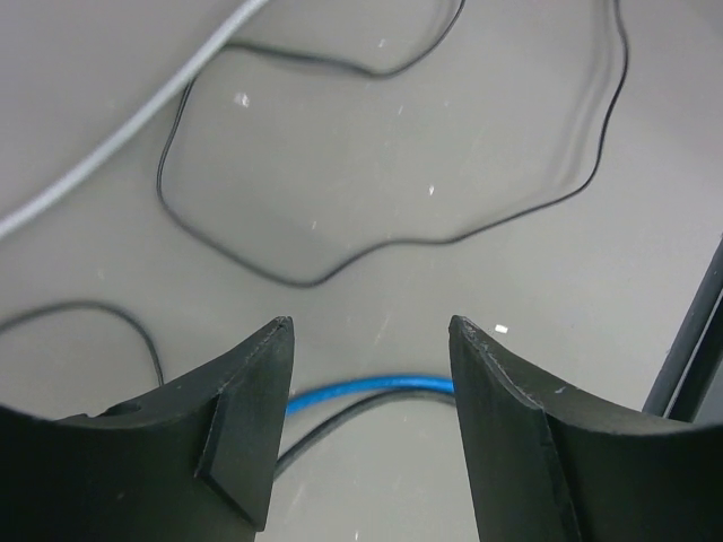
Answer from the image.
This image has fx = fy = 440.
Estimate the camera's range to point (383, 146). Point (383, 146) sits about 9.2 inches away.
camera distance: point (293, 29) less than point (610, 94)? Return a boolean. true
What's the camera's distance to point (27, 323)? 7.9 inches or so.
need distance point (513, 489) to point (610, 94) My estimate is 10.3 inches.
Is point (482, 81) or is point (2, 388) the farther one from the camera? Point (482, 81) is farther.
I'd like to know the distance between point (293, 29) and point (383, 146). Somewhere around 2.9 inches.
